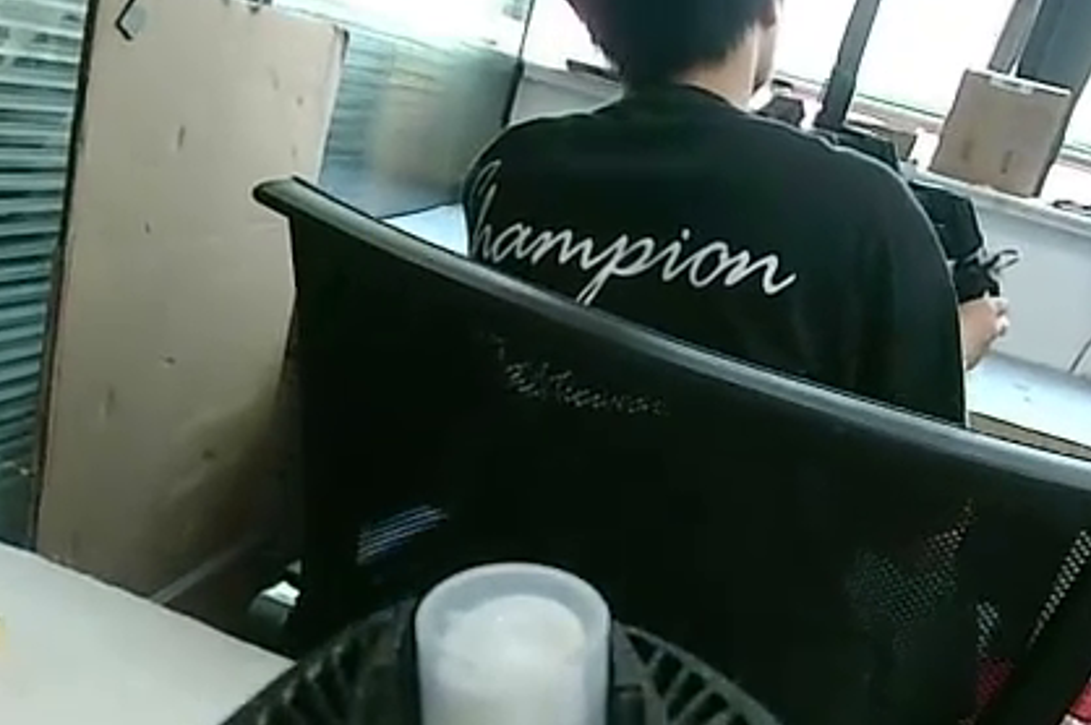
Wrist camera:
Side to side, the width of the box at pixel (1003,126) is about 18 cm.
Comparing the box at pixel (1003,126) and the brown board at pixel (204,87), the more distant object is the box.
